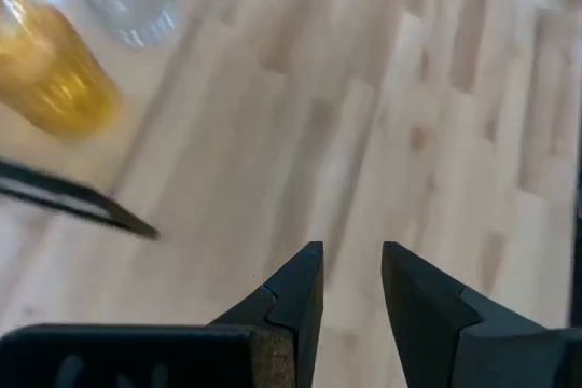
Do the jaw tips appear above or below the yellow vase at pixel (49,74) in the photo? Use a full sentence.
In the photo, the jaw tips are below the yellow vase at pixel (49,74).

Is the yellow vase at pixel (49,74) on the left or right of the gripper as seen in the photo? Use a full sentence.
To center on the yellow vase at pixel (49,74), the arm must translate left.

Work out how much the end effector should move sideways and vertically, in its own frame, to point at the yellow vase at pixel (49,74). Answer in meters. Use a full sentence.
To center the yellow vase at pixel (49,74) on the tool axis, the gripper moves 0.168 m to the left and 0.054 m up.

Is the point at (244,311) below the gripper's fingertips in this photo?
Yes.

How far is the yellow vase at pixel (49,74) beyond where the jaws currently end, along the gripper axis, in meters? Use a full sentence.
The approach depth from the fingertips to the yellow vase at pixel (49,74) is about 0.111 m.

